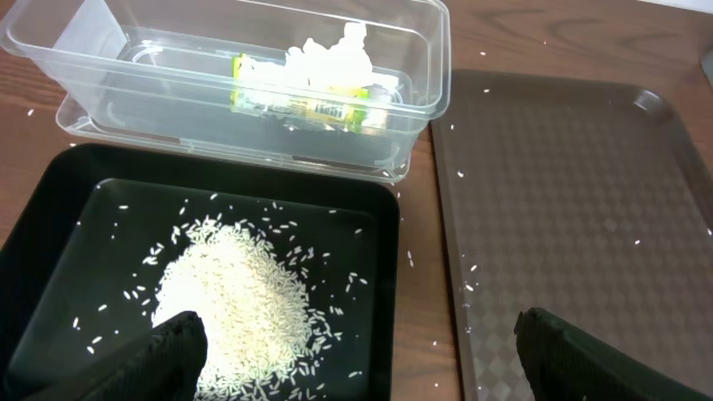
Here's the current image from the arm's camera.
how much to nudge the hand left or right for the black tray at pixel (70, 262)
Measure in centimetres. Just about 22.7 centimetres left.
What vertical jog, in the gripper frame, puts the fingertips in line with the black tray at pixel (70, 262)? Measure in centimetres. It's 9.5 centimetres down in the gripper's frame.
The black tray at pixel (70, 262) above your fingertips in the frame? Yes.
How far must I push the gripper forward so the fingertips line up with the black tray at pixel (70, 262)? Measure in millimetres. Roughly 161 millimetres.
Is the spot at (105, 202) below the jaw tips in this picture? No.
